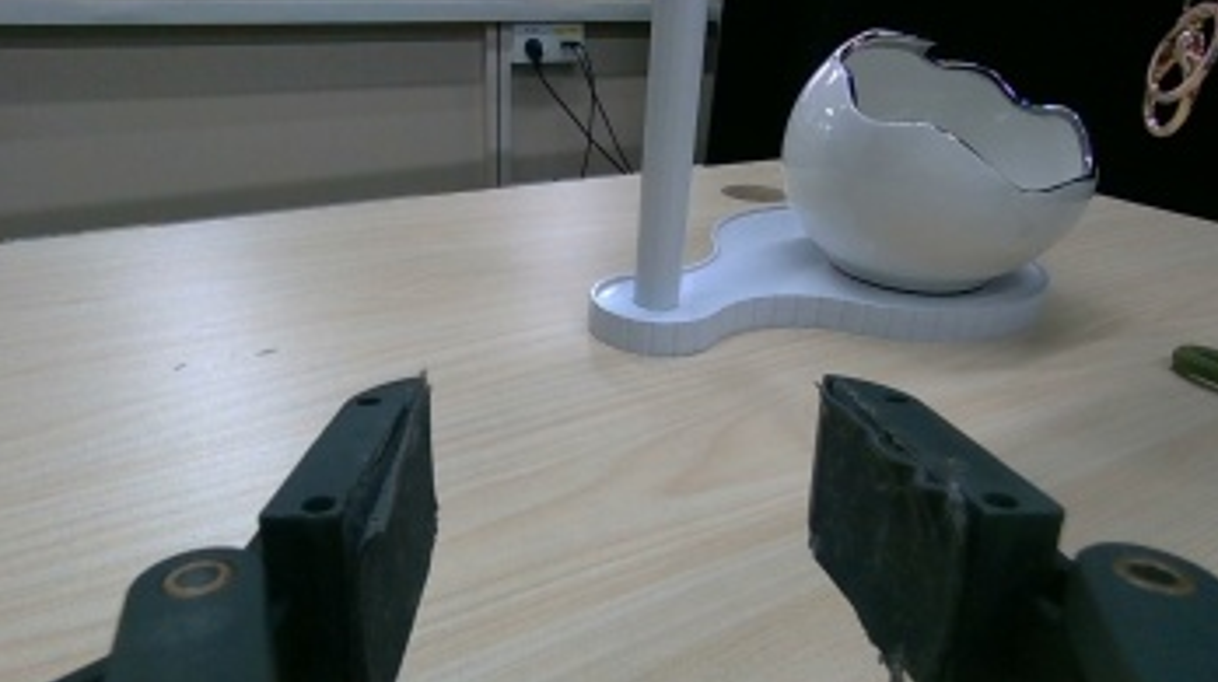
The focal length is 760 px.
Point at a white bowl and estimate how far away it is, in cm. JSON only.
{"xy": [939, 176], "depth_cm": 30.0}
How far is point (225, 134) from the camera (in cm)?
137.3
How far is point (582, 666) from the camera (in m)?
0.171
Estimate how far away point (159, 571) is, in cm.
6.8
